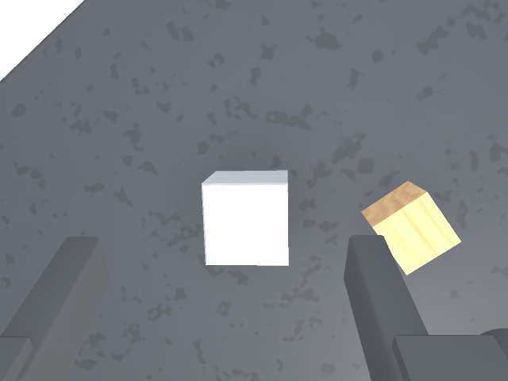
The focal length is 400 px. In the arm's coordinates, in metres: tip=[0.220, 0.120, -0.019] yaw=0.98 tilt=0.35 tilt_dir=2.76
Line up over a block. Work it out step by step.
Block: at (246, 217)
Going straight down, the gripper lands at: (239, 224)
Offset right in the picture: about 0.003 m
Offset up in the picture: about 0.003 m
Picture right, in the arm's axes = (cos(yaw), sin(yaw)) = (cos(0.98), sin(0.98)) = (0.557, 0.830)
Picture up, in the arm's axes = (-sin(yaw), cos(yaw)) = (-0.830, 0.557)
Move = offset right * picture right + offset up * picture up = 0.003 * (0.557, 0.830) + 0.003 * (-0.830, 0.557) = (-0.001, 0.004) m
Target = tip + move = (0.220, 0.120) + (-0.001, 0.004) = (0.219, 0.124) m
Length of the move = sqrt((-0.001)^2 + 0.004^2) = 0.004 m
Lined up before the move (within 0.02 m)? 0.004 < 0.02, so yes
